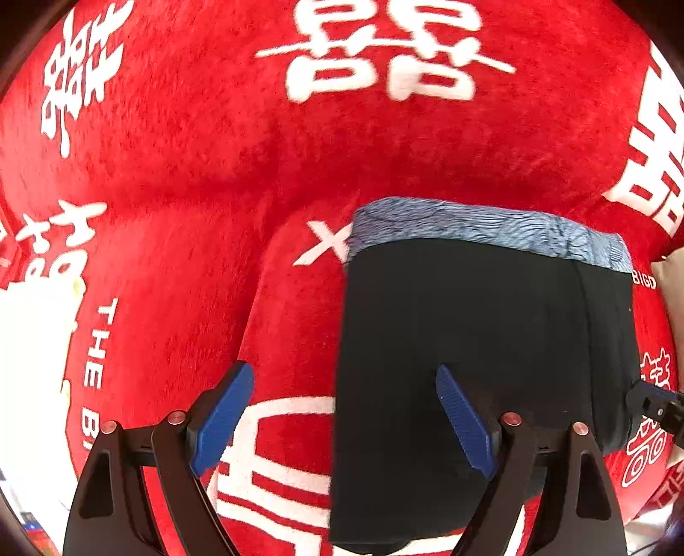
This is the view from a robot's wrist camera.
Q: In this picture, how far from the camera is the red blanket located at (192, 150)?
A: Around 7.8 inches.
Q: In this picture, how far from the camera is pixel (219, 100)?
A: Around 6.2 inches.
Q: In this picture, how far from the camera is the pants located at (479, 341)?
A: Around 4.7 inches.
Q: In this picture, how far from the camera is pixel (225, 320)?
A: Around 8.5 inches.
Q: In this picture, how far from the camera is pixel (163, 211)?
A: Around 10.0 inches.
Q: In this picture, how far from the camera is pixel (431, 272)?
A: Around 5.3 inches.
